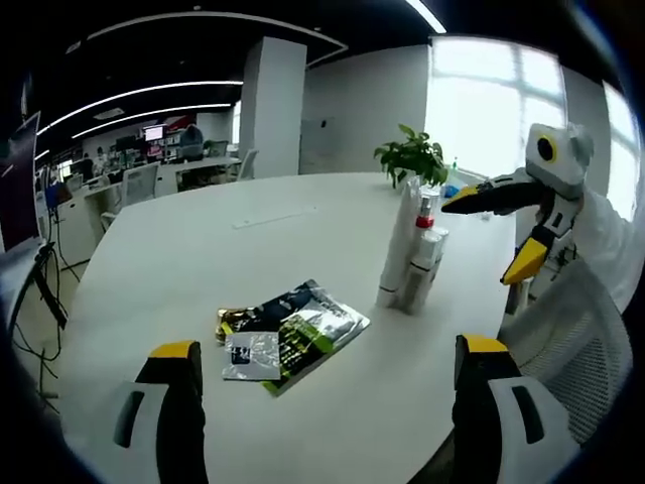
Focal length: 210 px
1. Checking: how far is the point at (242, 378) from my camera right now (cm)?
Roughly 18.0 cm.
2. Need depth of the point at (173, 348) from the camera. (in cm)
Estimated at 7.7 cm.
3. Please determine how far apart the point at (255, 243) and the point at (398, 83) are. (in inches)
Estimated: 114.7 in.
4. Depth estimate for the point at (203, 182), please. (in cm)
Depth: 295.3 cm.
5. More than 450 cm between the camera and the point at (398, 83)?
nope
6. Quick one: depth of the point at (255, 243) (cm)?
Estimated at 44.9 cm.
